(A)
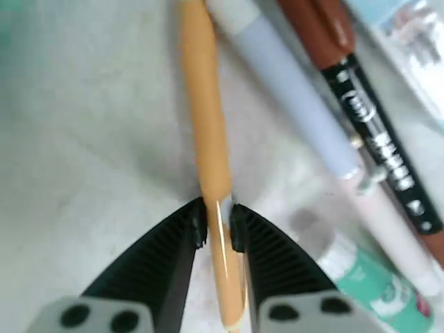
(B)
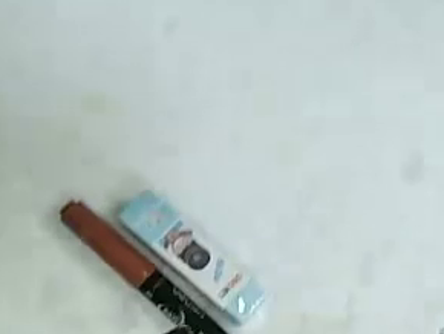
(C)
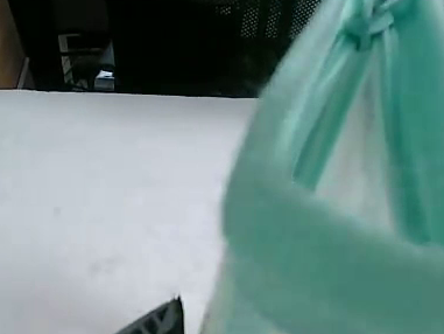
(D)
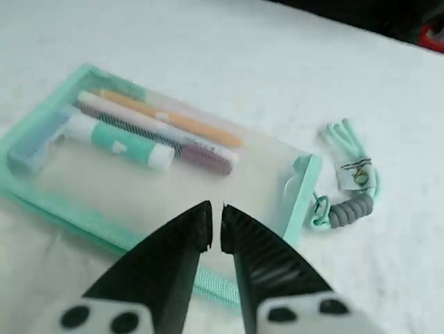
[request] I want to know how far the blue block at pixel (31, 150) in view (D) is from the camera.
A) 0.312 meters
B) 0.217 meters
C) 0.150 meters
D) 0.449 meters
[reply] B
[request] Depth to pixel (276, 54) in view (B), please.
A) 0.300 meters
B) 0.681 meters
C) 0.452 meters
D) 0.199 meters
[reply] A
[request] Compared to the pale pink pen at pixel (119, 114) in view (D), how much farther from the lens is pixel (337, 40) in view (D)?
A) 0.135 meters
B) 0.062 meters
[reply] A
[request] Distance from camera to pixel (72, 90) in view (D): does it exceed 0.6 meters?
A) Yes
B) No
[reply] B
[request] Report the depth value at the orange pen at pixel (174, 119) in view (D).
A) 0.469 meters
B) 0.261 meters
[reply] B
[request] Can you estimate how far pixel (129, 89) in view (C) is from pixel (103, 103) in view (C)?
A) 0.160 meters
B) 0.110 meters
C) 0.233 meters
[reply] C
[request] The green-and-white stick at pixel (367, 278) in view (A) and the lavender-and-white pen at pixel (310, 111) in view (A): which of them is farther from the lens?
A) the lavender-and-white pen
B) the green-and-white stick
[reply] B
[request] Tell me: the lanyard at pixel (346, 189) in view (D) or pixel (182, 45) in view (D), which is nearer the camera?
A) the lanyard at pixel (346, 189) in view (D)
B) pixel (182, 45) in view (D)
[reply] A
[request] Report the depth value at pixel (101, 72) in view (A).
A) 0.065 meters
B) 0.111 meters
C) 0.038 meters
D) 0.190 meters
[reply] B
